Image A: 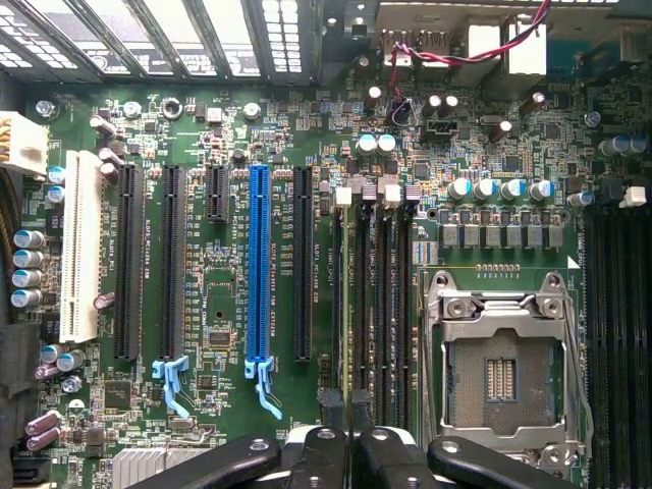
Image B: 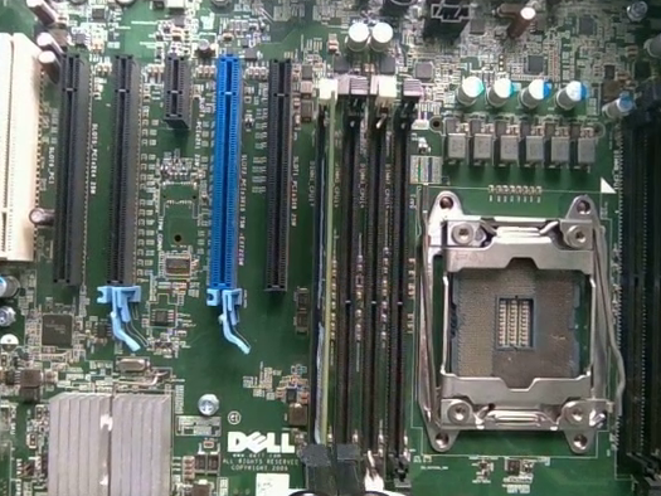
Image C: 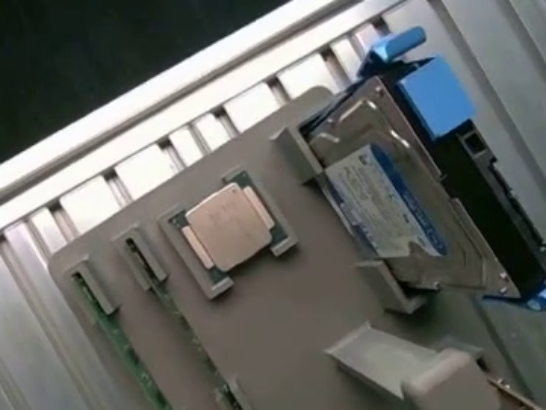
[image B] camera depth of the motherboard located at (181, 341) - 19 centimeters
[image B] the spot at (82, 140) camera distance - 19 centimeters
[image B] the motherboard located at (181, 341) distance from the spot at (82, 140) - 9 centimeters
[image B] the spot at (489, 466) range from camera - 20 centimeters
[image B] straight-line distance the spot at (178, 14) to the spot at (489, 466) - 22 centimeters
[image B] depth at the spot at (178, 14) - 20 centimeters
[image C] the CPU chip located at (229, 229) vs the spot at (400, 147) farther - the CPU chip located at (229, 229)
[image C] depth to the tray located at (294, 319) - 37 centimeters
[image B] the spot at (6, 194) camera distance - 18 centimeters
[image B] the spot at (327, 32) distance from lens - 21 centimeters
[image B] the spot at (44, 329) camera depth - 19 centimeters
